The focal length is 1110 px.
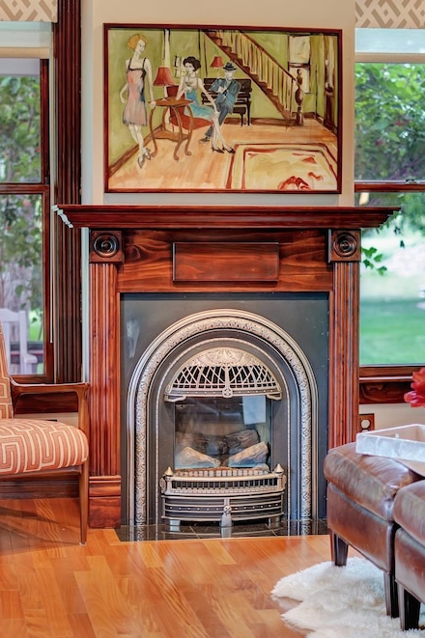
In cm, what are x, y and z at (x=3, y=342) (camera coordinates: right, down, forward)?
(-98, 11, 517)

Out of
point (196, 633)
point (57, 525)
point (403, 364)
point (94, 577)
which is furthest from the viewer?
point (403, 364)

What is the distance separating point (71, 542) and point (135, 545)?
275 millimetres

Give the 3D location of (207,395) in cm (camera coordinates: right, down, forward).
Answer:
(-2, 35, 510)

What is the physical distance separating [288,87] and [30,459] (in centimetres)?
209

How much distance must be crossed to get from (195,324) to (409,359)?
1458 mm

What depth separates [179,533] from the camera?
4918mm

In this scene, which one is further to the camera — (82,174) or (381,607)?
(82,174)

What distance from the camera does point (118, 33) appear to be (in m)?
5.05

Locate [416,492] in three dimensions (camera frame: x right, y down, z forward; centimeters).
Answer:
(61, 52, 330)

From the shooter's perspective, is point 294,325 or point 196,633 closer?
point 196,633

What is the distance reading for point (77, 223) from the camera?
16.1 ft

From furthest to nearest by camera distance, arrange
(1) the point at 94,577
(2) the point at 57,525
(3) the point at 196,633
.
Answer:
(2) the point at 57,525, (1) the point at 94,577, (3) the point at 196,633

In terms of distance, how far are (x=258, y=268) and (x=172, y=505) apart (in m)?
1.16

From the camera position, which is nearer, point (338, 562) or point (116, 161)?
point (338, 562)

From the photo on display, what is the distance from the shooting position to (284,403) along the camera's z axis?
5.22m

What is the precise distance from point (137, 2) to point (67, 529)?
2.41 metres

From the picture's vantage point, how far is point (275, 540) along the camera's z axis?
4785 mm

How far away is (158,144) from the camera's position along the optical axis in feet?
16.7

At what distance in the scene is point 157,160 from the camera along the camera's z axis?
5.08 metres

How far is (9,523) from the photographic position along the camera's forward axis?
5063 mm

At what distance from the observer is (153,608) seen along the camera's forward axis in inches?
150

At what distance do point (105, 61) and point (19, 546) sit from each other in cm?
219
